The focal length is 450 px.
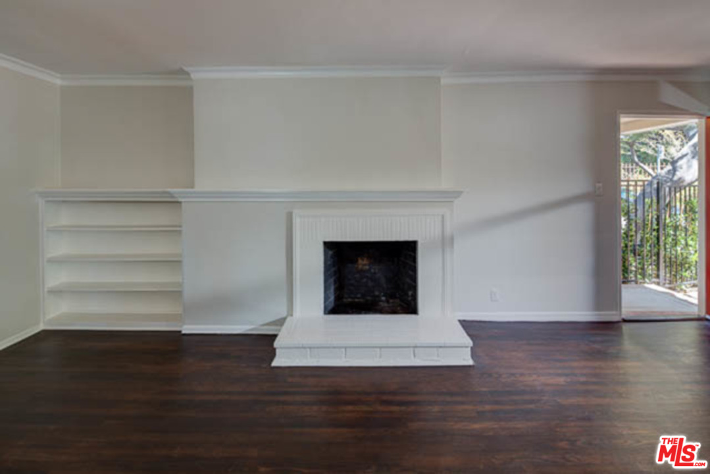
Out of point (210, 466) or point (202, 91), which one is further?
point (202, 91)

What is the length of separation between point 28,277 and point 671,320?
18.7 feet

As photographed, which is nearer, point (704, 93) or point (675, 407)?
point (675, 407)

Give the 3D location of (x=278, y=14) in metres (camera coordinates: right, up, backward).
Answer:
(-0.46, 1.33, -2.71)

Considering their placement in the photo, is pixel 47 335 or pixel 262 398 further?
pixel 47 335

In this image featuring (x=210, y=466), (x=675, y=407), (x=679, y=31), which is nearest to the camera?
(x=210, y=466)

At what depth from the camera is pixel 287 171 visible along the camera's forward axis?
3904mm

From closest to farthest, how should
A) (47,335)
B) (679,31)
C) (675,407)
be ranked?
(675,407), (679,31), (47,335)

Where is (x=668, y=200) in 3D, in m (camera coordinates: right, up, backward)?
(3.79, 0.44, -5.46)

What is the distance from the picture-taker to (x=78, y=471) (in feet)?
6.26

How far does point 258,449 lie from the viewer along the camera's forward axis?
6.72 feet

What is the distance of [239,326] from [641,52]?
387cm

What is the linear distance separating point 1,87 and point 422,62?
10.8ft

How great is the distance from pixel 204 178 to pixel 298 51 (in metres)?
1.35

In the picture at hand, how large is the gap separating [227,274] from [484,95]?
2786 millimetres

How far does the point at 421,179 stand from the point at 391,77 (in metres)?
0.90

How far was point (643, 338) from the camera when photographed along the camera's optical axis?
3.63 m

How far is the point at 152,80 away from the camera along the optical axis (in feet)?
13.5

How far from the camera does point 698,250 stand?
13.9 feet

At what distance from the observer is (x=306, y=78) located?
152 inches

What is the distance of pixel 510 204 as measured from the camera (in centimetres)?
412

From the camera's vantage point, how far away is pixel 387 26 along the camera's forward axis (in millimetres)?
2875

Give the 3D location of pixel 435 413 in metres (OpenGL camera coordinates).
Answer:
(0.43, -0.93, -2.39)
